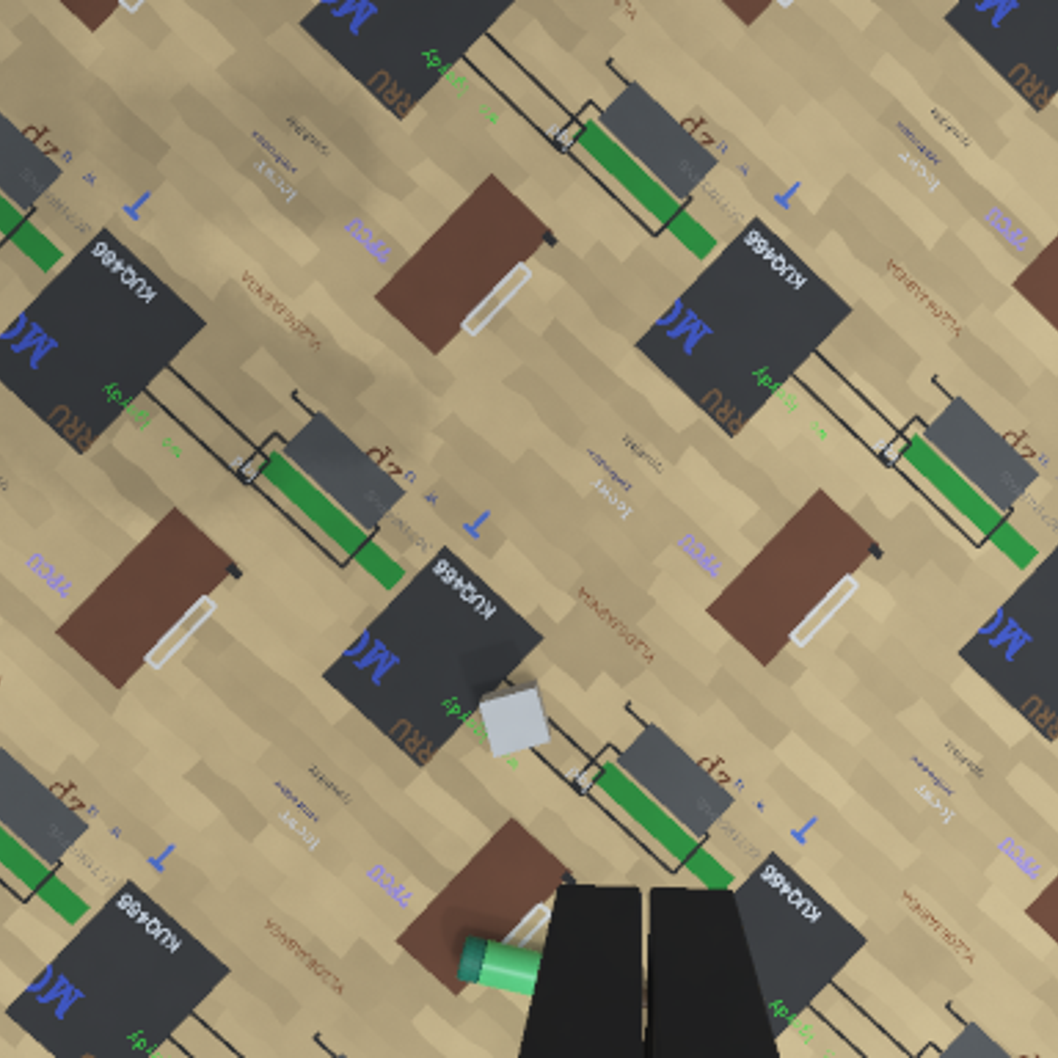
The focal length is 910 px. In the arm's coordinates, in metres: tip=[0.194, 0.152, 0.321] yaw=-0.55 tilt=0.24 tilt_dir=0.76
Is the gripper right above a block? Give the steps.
Block: pixel (516, 717)
Going straight down, the gripper lands at: (586, 621)
Error right in the image ≈ -0.029 m
Error up in the image ≈ -0.037 m
Image right, in the arm's axes = (cos(yaw), sin(yaw)) = (cos(-0.55), sin(-0.55)) = (0.853, -0.523)
Image up, in the arm's axes = (-sin(yaw), cos(yaw)) = (0.523, 0.853)
Move = error right × image right + error up × image up = -0.029 × (0.853, -0.523) + (-0.037) × (0.523, 0.853) = (-0.044, -0.016) m
Goal = tip + move = (0.194, 0.152) + (-0.044, -0.016) = (0.150, 0.136) m
Distance to move = √((-0.044)² + (-0.016)²) = 0.047 m
Lined up (within 0.02 m)? 0.047 ≥ 0.02, so no
